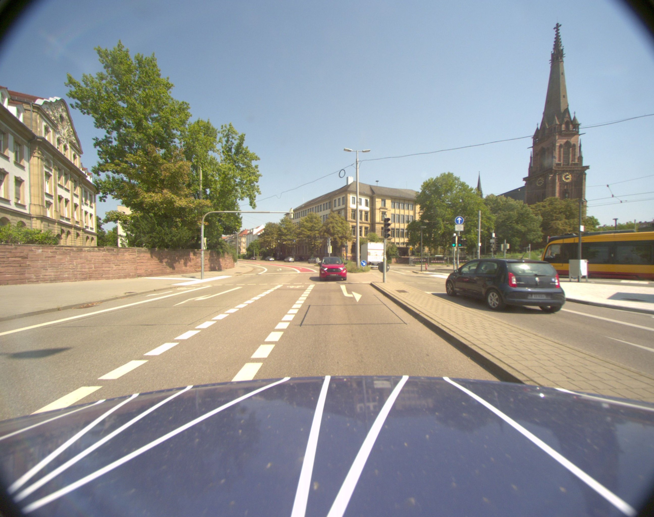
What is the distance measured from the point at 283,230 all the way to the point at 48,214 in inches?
2165

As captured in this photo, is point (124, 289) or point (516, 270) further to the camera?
point (124, 289)

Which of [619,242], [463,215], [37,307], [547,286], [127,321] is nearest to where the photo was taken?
[547,286]

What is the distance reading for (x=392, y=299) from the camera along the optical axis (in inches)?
334

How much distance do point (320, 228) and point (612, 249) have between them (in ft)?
186

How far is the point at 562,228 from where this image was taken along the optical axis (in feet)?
196

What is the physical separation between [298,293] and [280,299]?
5.42 ft

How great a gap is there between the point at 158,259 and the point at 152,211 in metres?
7.38

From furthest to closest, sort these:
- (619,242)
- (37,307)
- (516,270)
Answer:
(619,242), (37,307), (516,270)

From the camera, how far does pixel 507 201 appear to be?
51.7m

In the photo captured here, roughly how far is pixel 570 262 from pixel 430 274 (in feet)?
34.1

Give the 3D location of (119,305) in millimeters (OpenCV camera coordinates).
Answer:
(-8202, 1728, 9036)

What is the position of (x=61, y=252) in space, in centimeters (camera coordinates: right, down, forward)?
(-1613, -52, 1389)

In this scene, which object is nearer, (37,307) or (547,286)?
(547,286)

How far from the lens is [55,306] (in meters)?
8.14

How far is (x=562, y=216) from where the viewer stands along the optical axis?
62.0 metres

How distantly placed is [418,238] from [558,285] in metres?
52.8

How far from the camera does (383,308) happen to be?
7.63m

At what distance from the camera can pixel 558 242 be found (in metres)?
18.2

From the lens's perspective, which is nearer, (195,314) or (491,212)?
(195,314)

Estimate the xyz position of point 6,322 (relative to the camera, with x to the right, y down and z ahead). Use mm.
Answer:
(-8859, 1679, 6320)

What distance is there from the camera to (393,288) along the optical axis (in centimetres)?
1113

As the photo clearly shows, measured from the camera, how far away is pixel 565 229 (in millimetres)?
59572
